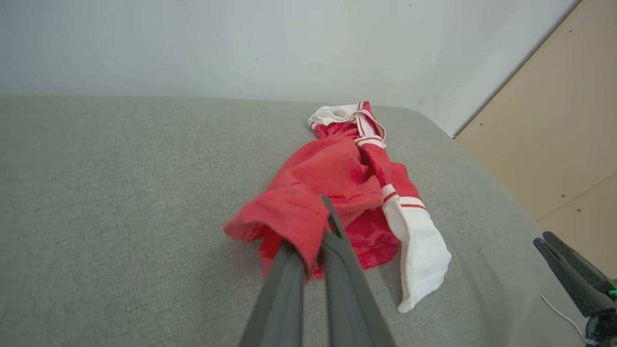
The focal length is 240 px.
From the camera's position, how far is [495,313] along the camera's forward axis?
0.28 meters

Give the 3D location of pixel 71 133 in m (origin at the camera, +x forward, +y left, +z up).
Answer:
(0.240, 0.248, 0.035)

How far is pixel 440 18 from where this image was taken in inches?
27.56

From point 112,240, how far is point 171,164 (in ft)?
0.30

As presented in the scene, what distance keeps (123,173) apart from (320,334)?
0.23m

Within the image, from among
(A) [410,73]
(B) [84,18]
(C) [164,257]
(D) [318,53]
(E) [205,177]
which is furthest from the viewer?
(A) [410,73]

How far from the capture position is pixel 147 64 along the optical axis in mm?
442

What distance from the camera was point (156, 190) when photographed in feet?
0.73

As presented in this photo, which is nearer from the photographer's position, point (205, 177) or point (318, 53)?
point (205, 177)

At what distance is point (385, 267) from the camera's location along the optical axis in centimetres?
25.0

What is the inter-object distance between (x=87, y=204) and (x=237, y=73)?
0.43 m

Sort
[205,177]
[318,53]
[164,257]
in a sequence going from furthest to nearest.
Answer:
[318,53]
[205,177]
[164,257]

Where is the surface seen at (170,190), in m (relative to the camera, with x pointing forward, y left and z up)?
(0.226, 0.131, -0.023)

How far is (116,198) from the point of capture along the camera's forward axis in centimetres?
20.3

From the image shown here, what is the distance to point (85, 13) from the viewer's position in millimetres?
350

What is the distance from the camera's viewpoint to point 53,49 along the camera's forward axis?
14.16 inches

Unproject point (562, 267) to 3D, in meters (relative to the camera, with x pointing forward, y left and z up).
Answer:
(0.229, -0.261, -0.103)

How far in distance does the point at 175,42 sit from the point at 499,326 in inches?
25.78

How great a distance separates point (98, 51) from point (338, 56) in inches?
20.19

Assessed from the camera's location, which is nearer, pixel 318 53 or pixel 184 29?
pixel 184 29

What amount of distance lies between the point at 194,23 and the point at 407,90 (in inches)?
28.67

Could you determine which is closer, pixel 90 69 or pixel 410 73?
pixel 90 69

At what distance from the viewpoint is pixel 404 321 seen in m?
0.22
